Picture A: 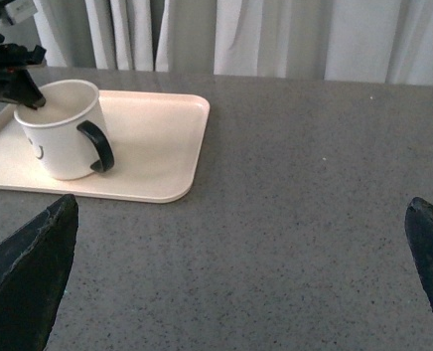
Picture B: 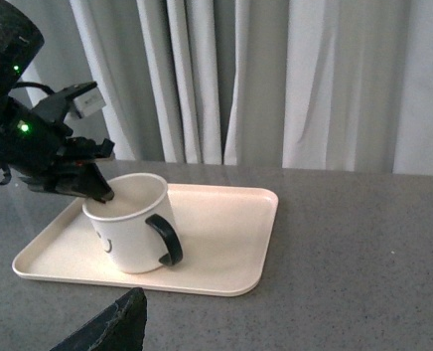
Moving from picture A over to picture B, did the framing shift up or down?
up
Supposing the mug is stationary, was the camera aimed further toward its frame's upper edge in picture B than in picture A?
yes
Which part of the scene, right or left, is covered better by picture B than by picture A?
left
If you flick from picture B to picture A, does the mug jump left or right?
left
